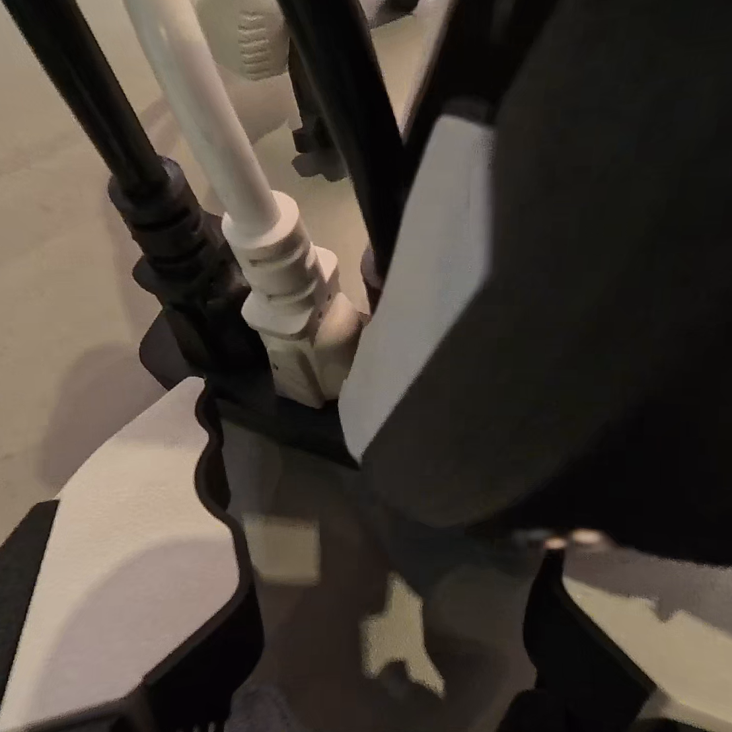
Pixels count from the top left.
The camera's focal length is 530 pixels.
So how far is the loose white plug at 244,4 from the black power strip at 298,423 in mm?

approx. 132 mm

Of the loose white plug at 244,4 and the black power strip at 298,423, which lies nearer to the camera?

the black power strip

How far away from the viewer does point 684,458 sit in mm?

approx. 40 mm

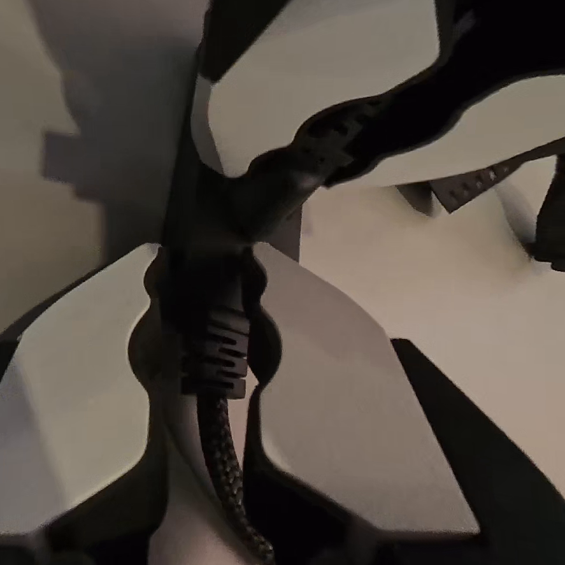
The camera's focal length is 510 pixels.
So how far is point 42,8 from point 443,421 in mm?

approx. 174 mm

Of point 274,431 and point 232,118, which lies nearer to the camera?

point 274,431

How far away from the viewer does point 64,217 sit in mm?

approx. 144 mm

